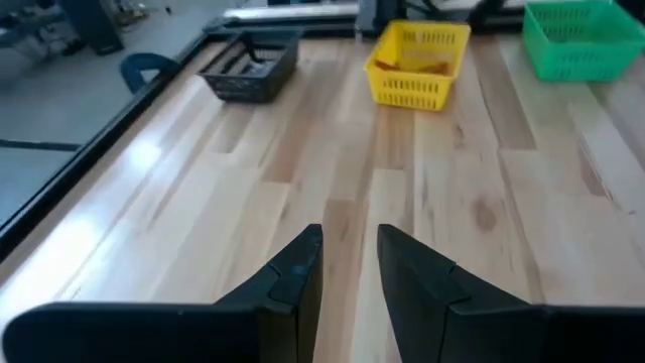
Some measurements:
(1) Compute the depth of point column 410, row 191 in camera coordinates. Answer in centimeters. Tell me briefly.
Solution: From the viewpoint of this photo, point column 410, row 191 is 33.8 cm away.
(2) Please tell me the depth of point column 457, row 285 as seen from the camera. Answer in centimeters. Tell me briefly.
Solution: The distance between the lens and point column 457, row 285 is 6.4 cm.
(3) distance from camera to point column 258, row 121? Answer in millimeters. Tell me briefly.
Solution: Point column 258, row 121 is at a depth of 456 mm.
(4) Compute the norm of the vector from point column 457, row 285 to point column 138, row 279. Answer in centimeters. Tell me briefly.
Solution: The distance from point column 457, row 285 to point column 138, row 279 is 31.7 cm.
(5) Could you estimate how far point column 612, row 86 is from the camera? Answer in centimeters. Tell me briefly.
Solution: The z-distance from the camera to point column 612, row 86 is 42.1 cm.
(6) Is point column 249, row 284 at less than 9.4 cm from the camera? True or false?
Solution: true
